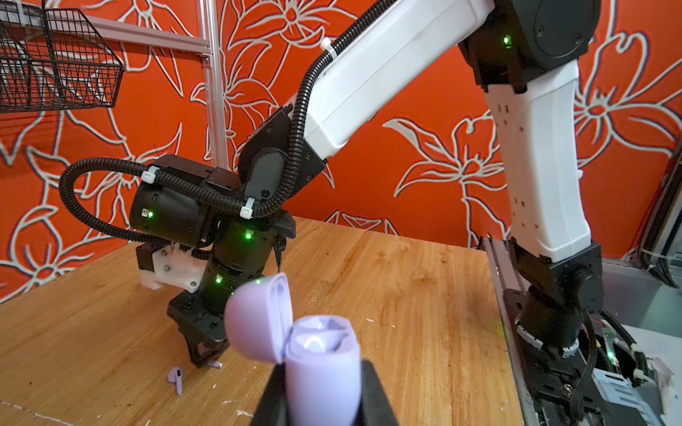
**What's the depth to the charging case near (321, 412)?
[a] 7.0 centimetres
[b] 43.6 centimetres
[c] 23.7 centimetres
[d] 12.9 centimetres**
[a]

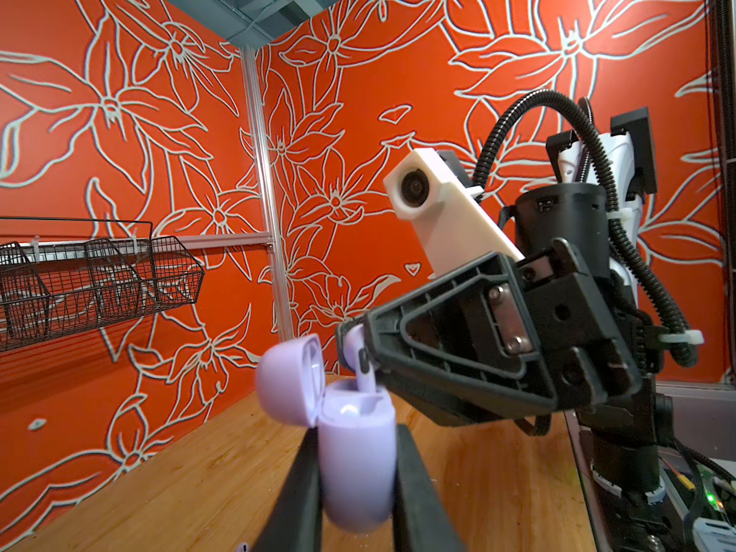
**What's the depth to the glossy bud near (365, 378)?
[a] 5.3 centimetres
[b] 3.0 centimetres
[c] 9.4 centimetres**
[c]

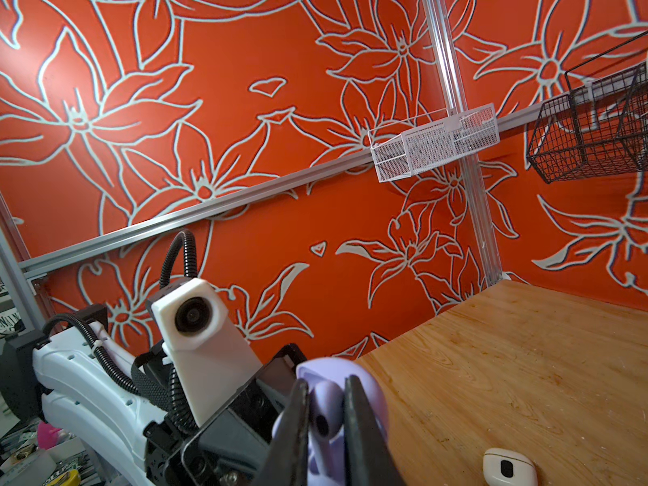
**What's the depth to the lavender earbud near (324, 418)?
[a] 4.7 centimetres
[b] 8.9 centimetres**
[b]

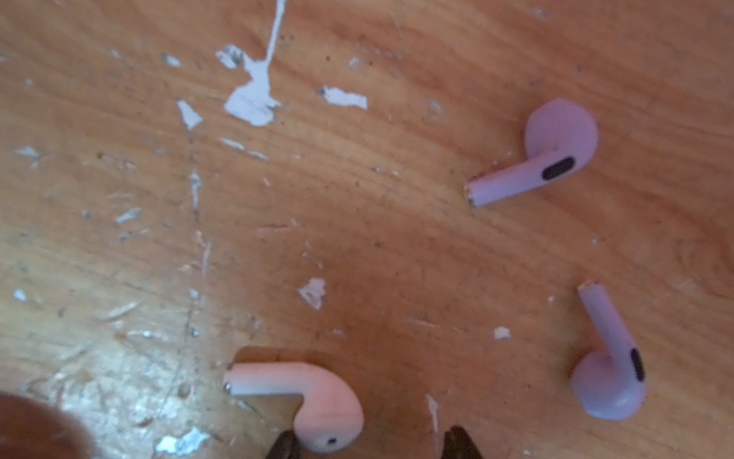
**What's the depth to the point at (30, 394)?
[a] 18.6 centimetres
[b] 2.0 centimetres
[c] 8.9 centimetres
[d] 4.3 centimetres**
[c]

